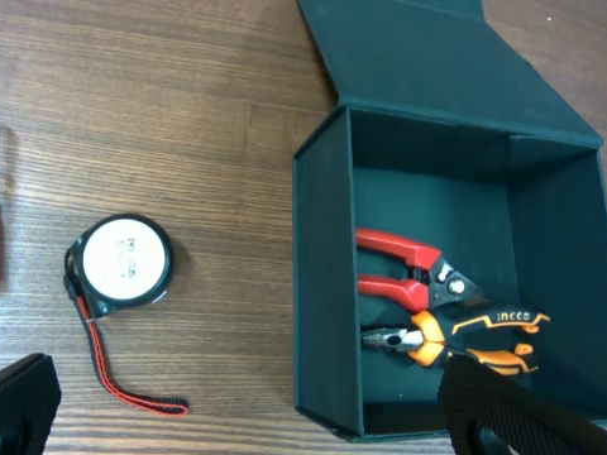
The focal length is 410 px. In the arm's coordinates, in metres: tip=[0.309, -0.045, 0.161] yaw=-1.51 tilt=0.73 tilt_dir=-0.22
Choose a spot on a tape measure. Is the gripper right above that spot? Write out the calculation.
Tape measure: pixel (120, 263)
Going straight down, the gripper lands at: (184, 345)
Offset right in the image: about -0.039 m
Offset up in the image: about 0.044 m
Image right, in the arm's axes = (cos(yaw), sin(yaw)) = (cos(-1.51), sin(-1.51)) = (0.061, -0.998)
Image up, in the arm's axes = (-sin(yaw), cos(yaw)) = (0.998, 0.061)
Move = offset right * image right + offset up * image up = -0.039 * (0.061, -0.998) + 0.044 * (0.998, 0.061) = (0.042, 0.042) m
Target = tip + move = (0.309, -0.045) + (0.042, 0.042) = (0.351, -0.003) m
Distance to move = sqrt(0.042^2 + 0.042^2) = 0.059 m
Lined up (within 0.02 m)? 0.059 >= 0.02, so no
